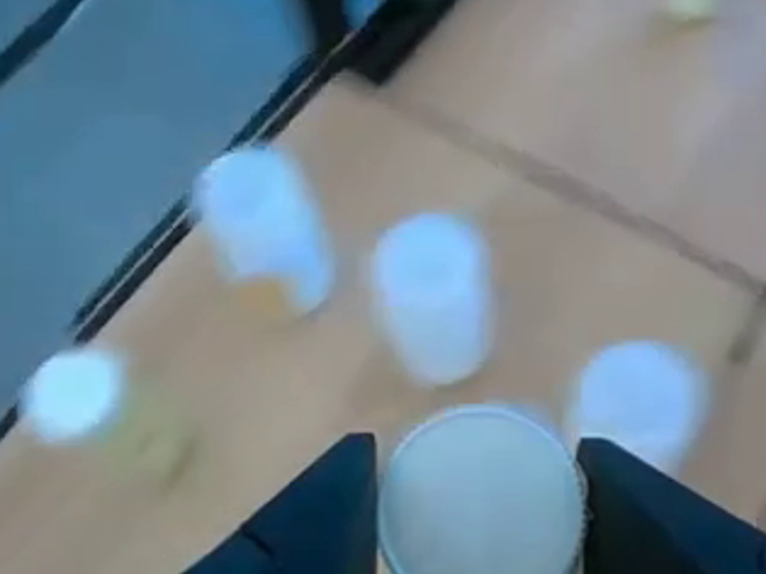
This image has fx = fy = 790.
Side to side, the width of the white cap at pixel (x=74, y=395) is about 2.8cm.
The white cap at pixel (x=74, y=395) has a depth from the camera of 21.9cm.
